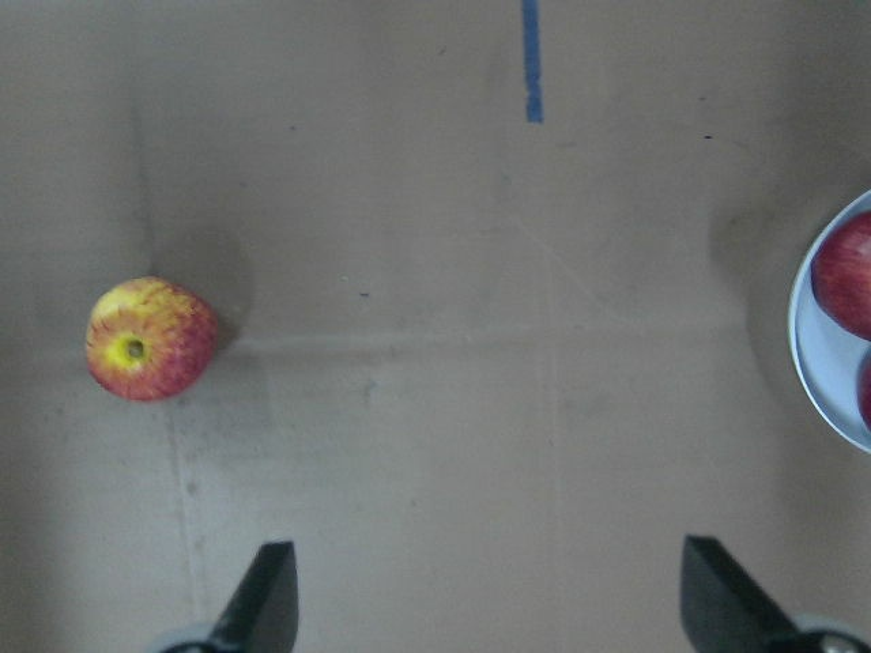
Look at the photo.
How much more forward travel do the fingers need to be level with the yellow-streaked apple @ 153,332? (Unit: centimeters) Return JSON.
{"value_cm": 19.1}
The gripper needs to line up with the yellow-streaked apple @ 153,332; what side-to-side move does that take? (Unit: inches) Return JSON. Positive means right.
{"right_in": -6.7}
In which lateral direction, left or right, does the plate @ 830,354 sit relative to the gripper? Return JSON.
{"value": "right"}
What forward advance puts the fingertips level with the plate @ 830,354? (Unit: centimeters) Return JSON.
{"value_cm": 25.0}
